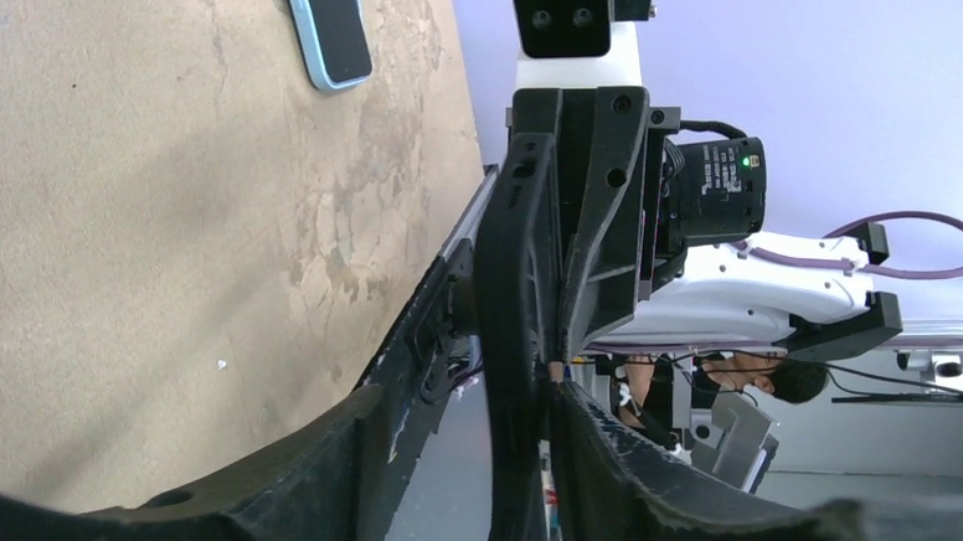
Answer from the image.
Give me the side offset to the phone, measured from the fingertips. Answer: 10.0 centimeters left
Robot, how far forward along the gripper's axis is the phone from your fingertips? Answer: 28.3 centimeters
